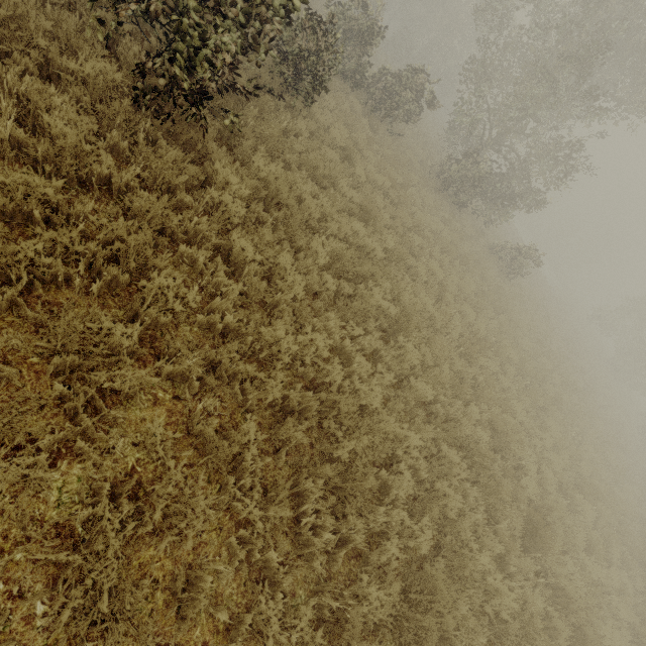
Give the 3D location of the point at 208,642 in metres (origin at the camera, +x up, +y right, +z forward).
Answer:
(-2.80, -1.00, 2.83)

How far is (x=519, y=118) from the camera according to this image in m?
18.4

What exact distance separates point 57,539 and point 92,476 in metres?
0.47

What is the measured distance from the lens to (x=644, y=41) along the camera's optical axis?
1353 cm

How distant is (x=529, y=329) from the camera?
626 inches

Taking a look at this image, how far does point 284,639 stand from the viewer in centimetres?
285

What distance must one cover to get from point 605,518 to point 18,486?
14.8 meters

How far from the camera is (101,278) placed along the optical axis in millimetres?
3562

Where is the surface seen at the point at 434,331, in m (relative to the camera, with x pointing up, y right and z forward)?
(-0.23, 3.01, 8.70)

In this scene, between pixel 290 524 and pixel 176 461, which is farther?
pixel 290 524

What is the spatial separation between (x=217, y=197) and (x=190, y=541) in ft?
14.4

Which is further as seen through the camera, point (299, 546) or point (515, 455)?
point (515, 455)

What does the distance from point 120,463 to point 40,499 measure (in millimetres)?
573

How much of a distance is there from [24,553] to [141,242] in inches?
111

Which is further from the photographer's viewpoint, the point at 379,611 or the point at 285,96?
the point at 285,96

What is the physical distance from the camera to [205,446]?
11.4ft

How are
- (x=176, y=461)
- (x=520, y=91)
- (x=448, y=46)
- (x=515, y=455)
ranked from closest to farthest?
1. (x=176, y=461)
2. (x=515, y=455)
3. (x=520, y=91)
4. (x=448, y=46)

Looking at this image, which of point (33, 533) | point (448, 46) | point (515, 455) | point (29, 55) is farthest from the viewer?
point (448, 46)

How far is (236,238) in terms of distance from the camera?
15.4ft

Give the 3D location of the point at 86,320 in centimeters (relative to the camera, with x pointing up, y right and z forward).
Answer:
(3, -243, 331)

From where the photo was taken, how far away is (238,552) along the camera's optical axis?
318 cm

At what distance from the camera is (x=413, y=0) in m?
33.7
